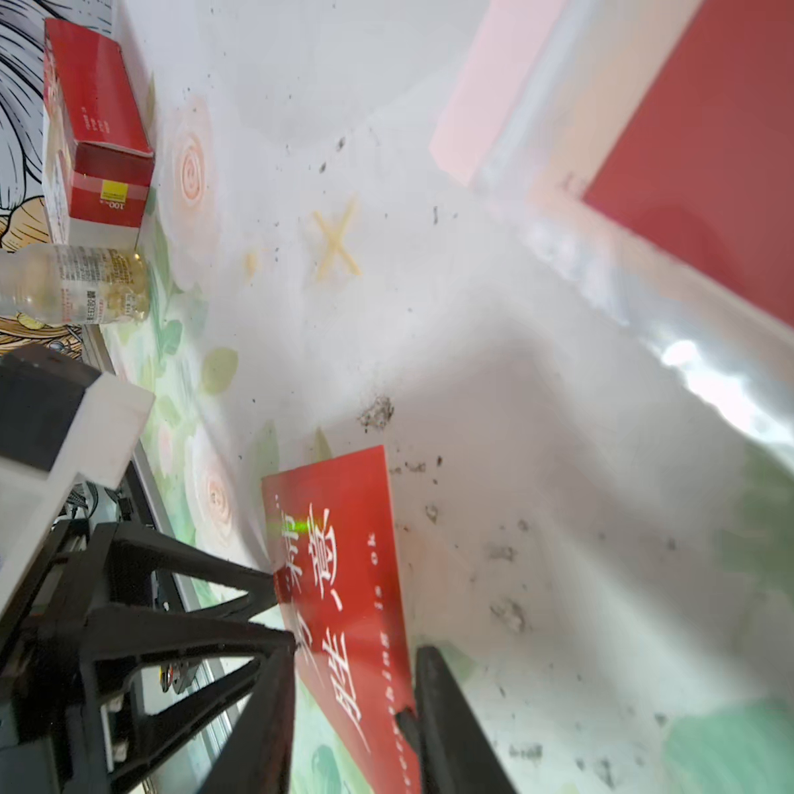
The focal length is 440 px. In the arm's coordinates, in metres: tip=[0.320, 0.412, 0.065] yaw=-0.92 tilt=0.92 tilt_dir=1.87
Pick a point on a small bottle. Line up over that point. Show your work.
Small bottle: at (65, 285)
Spot straight below the gripper: (494, 584)
Offset right in the image: about -0.296 m
Offset up in the image: about 0.091 m
Image right, in the arm's axes = (cos(yaw), sin(yaw)) = (cos(-0.92), sin(-0.92)) = (0.606, -0.796)
Image up, in the arm's axes = (-sin(yaw), cos(yaw)) = (0.796, 0.606)
Move = offset right * image right + offset up * image up = -0.296 * (0.606, -0.796) + 0.091 * (0.796, 0.606) = (-0.107, 0.291) m
Target = tip + move = (0.320, 0.412) + (-0.107, 0.291) = (0.213, 0.703) m
Distance to move = sqrt((-0.107)^2 + 0.291^2) = 0.310 m
Already lined up (within 0.02 m)? 0.310 >= 0.02, so no
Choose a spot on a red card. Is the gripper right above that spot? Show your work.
Red card: at (317, 593)
Spot straight below the gripper: (494, 584)
Offset right in the image: about -0.073 m
Offset up in the image: about -0.033 m
Image right, in the arm's axes = (cos(yaw), sin(yaw)) = (cos(-0.92), sin(-0.92)) = (0.606, -0.796)
Image up, in the arm's axes = (-sin(yaw), cos(yaw)) = (0.796, 0.606)
Move = offset right * image right + offset up * image up = -0.073 * (0.606, -0.796) + (-0.033) * (0.796, 0.606) = (-0.071, 0.038) m
Target = tip + move = (0.320, 0.412) + (-0.071, 0.038) = (0.249, 0.450) m
Distance to move = sqrt((-0.071)^2 + 0.038^2) = 0.081 m
Lined up (within 0.02 m)? 0.081 >= 0.02, so no
